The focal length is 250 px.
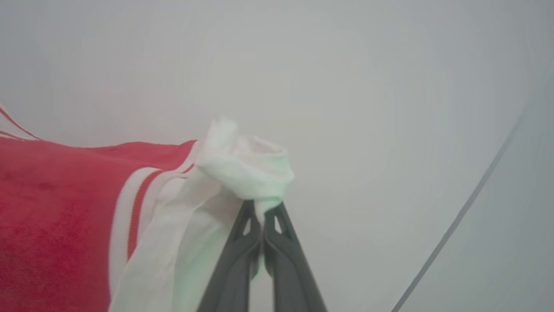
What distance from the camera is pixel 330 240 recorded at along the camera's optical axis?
360 millimetres

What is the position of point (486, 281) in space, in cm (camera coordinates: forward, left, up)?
(44.6, -35.8, -21.5)

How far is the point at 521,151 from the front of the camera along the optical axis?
43.7 cm

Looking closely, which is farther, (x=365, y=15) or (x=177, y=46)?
(x=365, y=15)

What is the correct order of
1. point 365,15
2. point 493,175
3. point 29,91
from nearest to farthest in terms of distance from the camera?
point 29,91 < point 365,15 < point 493,175

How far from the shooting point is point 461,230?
1.384 feet

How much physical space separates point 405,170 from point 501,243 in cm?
23.4

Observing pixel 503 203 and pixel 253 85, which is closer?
pixel 253 85

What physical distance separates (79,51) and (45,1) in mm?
73

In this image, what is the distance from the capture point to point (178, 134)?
31.7 centimetres

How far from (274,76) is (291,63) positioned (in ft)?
0.10

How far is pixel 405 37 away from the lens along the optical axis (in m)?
0.39

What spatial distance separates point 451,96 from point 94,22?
508 mm

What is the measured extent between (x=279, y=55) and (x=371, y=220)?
0.27 m

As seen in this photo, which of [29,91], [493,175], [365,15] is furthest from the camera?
[493,175]

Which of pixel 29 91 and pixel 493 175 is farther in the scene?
pixel 493 175

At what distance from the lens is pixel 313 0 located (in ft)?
1.17

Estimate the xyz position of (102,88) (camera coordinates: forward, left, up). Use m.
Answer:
(0.296, 0.216, 0.084)

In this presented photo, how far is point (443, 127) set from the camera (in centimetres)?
40.3

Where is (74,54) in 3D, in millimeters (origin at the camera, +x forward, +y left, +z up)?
(286, 248, 125)

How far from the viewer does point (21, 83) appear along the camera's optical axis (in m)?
0.28

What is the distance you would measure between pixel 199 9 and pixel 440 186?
1.404 ft

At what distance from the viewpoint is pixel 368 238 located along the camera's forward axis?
0.37 m
